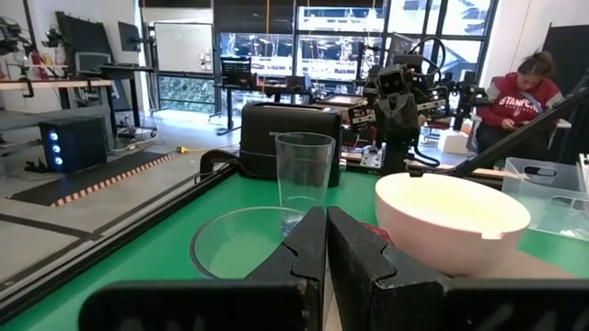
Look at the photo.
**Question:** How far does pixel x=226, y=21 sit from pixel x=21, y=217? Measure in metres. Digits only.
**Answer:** 3.7

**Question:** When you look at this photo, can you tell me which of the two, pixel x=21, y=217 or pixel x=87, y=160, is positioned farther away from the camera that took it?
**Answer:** pixel x=87, y=160

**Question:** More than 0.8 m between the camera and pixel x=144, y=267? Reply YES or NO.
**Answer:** NO

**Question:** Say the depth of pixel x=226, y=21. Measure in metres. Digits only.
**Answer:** 4.5

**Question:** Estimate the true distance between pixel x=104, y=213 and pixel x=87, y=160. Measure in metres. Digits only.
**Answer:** 1.2

